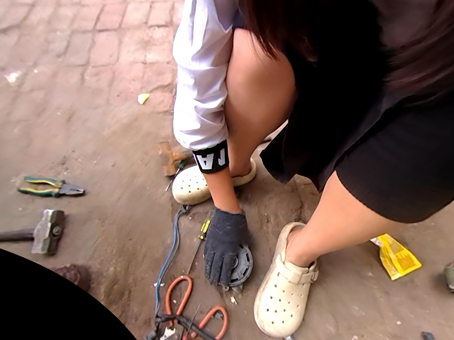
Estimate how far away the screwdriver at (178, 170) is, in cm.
62.2
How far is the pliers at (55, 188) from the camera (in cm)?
60.2
